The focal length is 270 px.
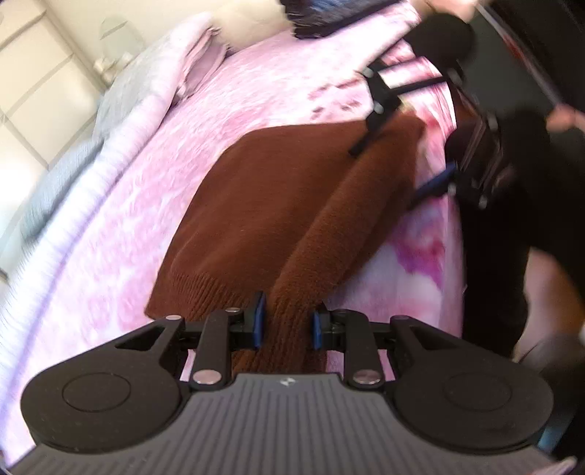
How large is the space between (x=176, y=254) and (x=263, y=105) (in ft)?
1.195

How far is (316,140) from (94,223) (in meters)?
0.667

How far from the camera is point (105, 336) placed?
305mm

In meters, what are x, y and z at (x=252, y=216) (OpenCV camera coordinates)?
(-0.030, -0.015, 0.231)

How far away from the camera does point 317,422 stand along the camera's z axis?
0.148 feet

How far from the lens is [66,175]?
644mm

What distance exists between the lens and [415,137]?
0.697 ft

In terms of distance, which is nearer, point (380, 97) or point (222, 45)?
point (380, 97)

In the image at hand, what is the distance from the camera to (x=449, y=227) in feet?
0.585

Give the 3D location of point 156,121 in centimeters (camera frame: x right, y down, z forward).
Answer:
(-45.9, -39.3, 82.0)

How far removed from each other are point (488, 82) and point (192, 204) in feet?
0.998

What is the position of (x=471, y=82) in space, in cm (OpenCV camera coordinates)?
(12.3, -10.1, 13.1)

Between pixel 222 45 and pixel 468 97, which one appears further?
pixel 222 45

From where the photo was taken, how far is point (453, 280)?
0.160 meters

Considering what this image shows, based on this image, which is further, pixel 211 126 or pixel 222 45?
pixel 222 45

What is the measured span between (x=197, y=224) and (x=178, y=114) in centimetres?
75.0

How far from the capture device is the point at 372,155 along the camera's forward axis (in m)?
0.202

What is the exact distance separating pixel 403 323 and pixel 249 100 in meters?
0.579

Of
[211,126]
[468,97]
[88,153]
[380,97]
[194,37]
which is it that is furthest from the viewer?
[194,37]

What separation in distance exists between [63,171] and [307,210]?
88.8cm

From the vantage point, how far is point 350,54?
0.460 meters

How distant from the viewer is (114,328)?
305 millimetres

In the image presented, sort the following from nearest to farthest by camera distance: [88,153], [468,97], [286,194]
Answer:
[468,97] < [286,194] < [88,153]
